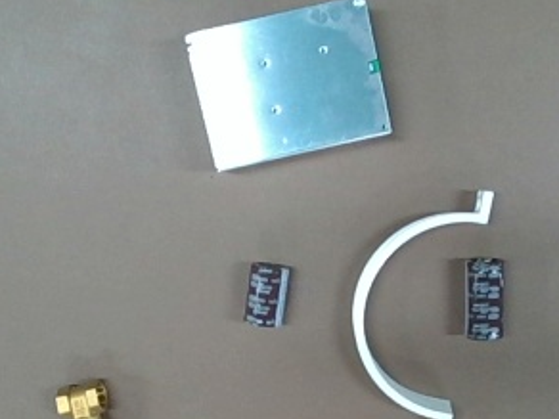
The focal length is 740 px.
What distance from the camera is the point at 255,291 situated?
0.56m

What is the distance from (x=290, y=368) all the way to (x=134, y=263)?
150mm

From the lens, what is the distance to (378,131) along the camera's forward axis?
1.776 feet

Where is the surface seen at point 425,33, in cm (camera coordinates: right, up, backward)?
(11.1, 13.2, -57.1)

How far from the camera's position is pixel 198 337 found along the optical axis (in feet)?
1.96

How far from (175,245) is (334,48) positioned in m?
0.19

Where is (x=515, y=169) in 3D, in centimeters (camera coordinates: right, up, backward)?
(18.5, 3.1, -57.7)

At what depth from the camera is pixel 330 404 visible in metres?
0.60

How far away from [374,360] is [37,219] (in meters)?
0.29

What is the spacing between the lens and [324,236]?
0.59 meters

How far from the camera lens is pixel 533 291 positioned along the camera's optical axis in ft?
1.92

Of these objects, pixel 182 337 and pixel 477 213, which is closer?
pixel 477 213

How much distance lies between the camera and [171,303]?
594 millimetres

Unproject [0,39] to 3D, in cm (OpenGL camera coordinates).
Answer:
(-20.9, 12.7, -58.0)

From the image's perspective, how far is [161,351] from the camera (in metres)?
0.60

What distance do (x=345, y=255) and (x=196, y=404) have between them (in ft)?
0.57

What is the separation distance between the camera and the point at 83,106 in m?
0.58

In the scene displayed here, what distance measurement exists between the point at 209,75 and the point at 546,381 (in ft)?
1.18

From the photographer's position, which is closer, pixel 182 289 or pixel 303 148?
pixel 303 148
